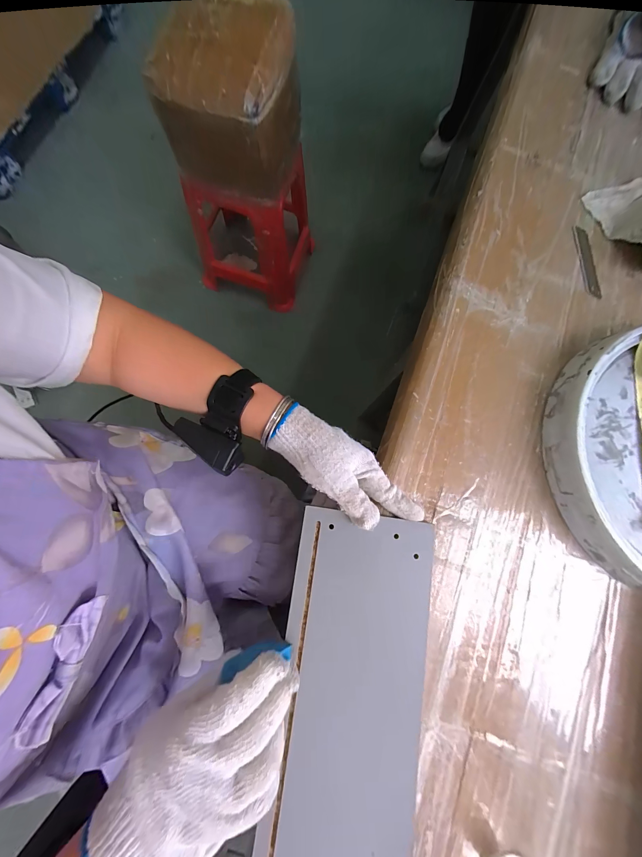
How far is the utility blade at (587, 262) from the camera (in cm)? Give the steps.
Endpoints: (578, 226), (594, 298)
True size ≈ 9.1 cm
Apparent size = √((594 − 578)² + (298 − 226)²) = 74 px
Focal length ≈ 290 px
Distance = focal length × true size / apparent size = 290 × 9.1 / 74 = 35.7 cm
